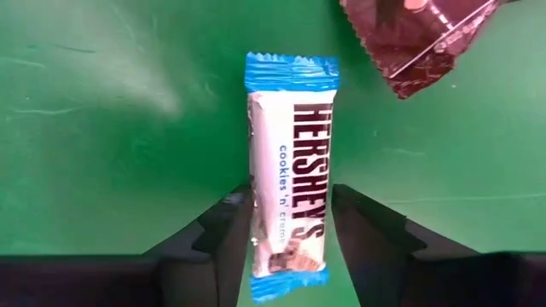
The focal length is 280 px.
i need the depth for the spot at pixel (64, 202)
a: 2.5 inches
b: 4.1 inches
c: 1.5 inches
Answer: b: 4.1 inches
What's the camera's distance to the spot at pixel (439, 87)?
a: 2.8 inches
b: 6.5 inches
c: 9.9 inches
d: 4.3 inches
Answer: d: 4.3 inches
Straight-line distance, the spot at pixel (364, 170) to the spot at pixel (439, 87)?
a: 0.5 inches
b: 0.7 inches
c: 1.1 inches
d: 1.7 inches
Answer: d: 1.7 inches
